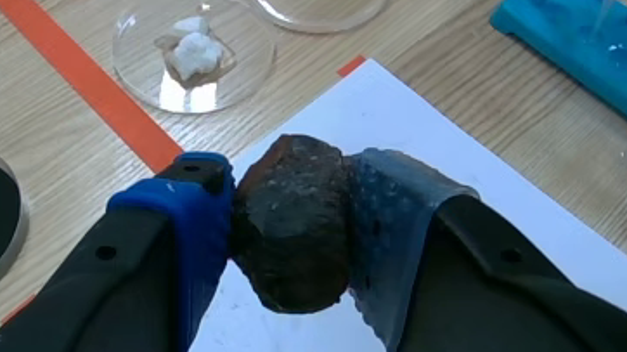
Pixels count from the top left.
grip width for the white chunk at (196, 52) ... 3 cm
